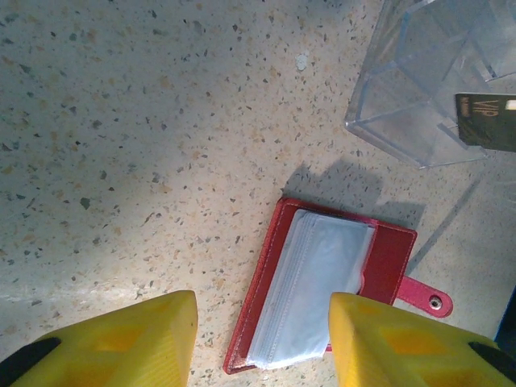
is the gripper right of the dark card
Answer yes or no.
No
is the gripper right of the red folding card holder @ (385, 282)
Answer yes or no.
No
How far should the end effector advance along its axis to be level with the dark card (millimetres)?
79 millimetres
Tell me whether the jaws would still fall short of the red folding card holder once pushed 200 millimetres along their axis. Answer yes or no.
No
Using the camera on my hand, how far up or down is the dark card from where I point (millimetres)?
Up: 39 millimetres
